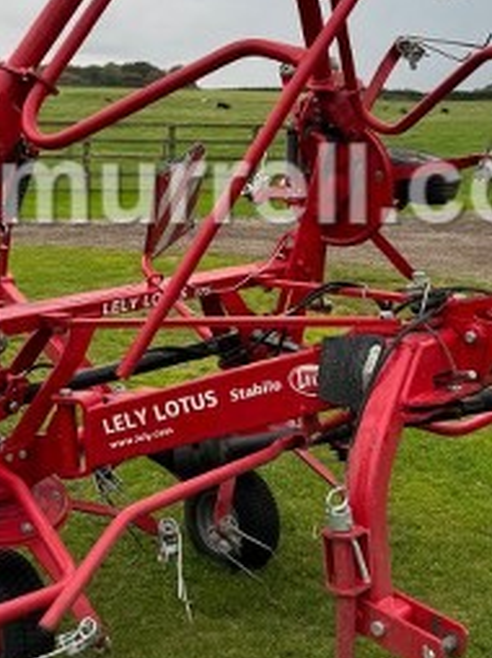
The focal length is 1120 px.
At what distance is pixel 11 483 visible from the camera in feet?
14.0

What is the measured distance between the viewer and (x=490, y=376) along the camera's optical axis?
13.6 ft

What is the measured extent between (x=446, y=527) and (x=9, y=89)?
3310 mm

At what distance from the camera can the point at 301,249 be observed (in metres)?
5.28

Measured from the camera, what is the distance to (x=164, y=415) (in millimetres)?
4183

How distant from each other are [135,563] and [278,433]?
4.53 ft

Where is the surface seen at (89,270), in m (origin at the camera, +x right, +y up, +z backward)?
(-1.90, 0.71, -13.49)

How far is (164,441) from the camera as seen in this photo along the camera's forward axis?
4207mm

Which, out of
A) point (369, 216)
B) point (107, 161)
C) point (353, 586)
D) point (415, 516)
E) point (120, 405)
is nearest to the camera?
point (353, 586)

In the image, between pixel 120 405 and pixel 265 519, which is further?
pixel 265 519

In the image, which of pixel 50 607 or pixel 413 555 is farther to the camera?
pixel 413 555

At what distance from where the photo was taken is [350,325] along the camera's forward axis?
4.49 metres

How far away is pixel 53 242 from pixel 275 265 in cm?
1123

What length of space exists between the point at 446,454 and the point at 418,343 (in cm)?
337

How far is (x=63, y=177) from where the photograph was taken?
2356 centimetres

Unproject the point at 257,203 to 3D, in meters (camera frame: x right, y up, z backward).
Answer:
(0.05, 0.60, -5.28)

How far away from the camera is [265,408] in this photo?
4327mm

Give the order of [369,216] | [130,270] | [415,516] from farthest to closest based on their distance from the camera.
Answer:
1. [130,270]
2. [415,516]
3. [369,216]

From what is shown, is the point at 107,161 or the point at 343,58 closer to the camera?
the point at 343,58

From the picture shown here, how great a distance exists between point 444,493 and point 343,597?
3.26 metres

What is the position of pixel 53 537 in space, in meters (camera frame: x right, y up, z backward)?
(-0.71, -0.75, -4.17)

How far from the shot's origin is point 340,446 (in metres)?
5.20

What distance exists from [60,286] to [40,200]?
814 cm
